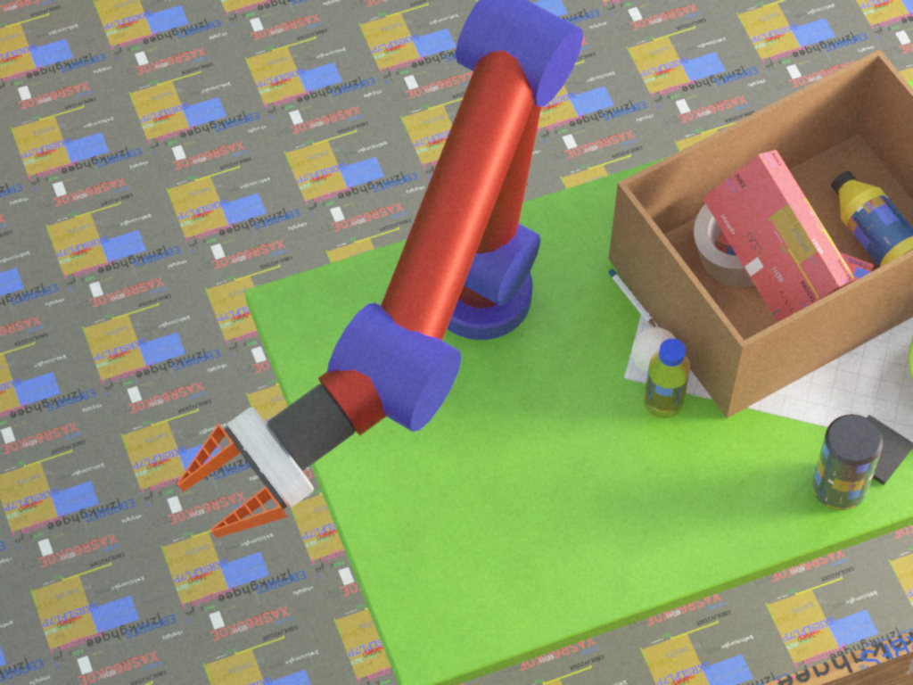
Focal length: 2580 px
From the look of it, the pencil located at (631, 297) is 3.14 metres from the camera.
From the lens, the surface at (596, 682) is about 3.68 metres away.
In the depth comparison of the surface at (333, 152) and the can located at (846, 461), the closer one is the can located at (846, 461).
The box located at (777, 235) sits 3.00 metres from the camera.
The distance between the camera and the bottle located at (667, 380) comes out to 2.99 metres.
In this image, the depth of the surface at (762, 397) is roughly 3.08 metres.
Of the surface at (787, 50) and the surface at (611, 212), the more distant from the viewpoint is the surface at (787, 50).
